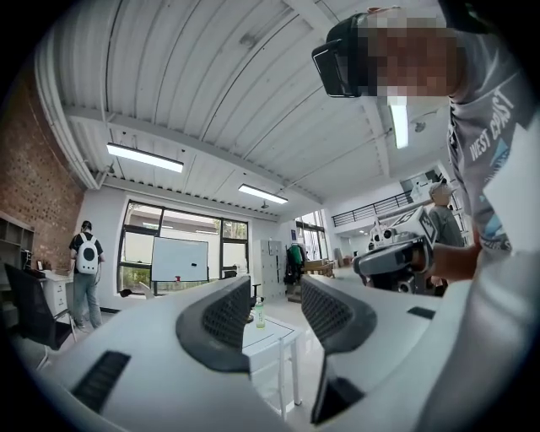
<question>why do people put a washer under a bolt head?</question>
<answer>it spreads the load so the bolt doesn't dig into the surface.</answer>
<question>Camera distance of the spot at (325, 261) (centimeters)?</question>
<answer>436 cm</answer>
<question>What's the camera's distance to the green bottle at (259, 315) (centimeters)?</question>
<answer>74 cm</answer>
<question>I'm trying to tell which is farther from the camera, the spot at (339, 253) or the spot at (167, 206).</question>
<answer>the spot at (339, 253)</answer>
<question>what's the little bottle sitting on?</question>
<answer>a white table</answer>
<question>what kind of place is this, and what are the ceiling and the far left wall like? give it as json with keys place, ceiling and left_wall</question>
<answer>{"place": "indoor workshop or office", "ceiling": "white, ridged, with strip lights", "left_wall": "brick"}</answer>
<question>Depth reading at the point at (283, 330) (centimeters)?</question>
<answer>66 cm</answer>
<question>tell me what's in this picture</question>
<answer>a fisheye view past two gripper jaws into a bright workshop-like room, with someone wearing a headset close by on the right and other people further back.</answer>
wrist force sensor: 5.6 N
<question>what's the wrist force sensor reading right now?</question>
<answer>5.6 N</answer>
